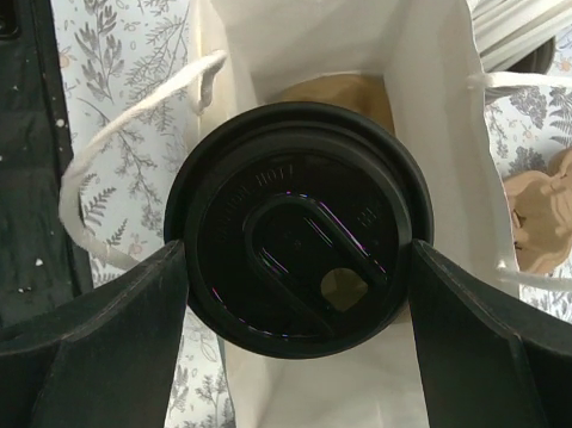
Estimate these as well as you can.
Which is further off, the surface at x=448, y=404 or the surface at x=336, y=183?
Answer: The surface at x=336, y=183.
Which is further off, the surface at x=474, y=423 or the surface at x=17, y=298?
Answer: The surface at x=17, y=298.
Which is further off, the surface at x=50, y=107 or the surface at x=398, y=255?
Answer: The surface at x=50, y=107.
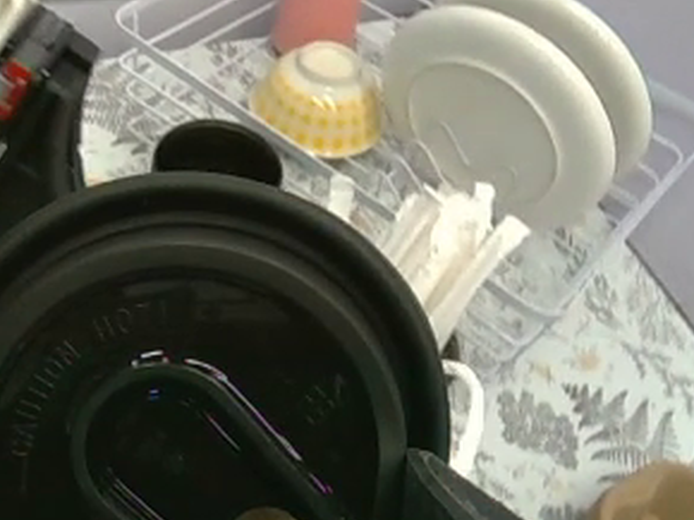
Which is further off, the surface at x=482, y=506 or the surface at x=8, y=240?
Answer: The surface at x=8, y=240.
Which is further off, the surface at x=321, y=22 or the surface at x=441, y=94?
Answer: The surface at x=321, y=22.
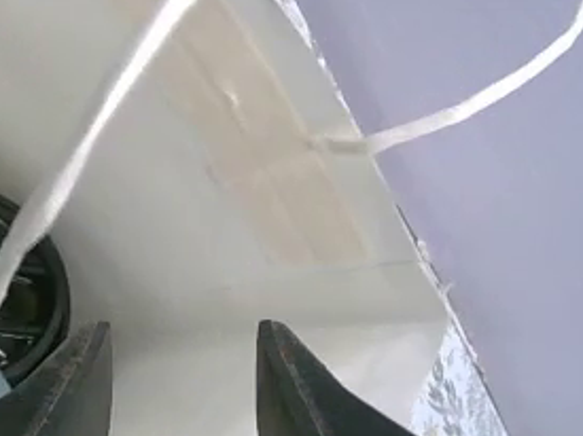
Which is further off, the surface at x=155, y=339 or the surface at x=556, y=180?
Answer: The surface at x=556, y=180.
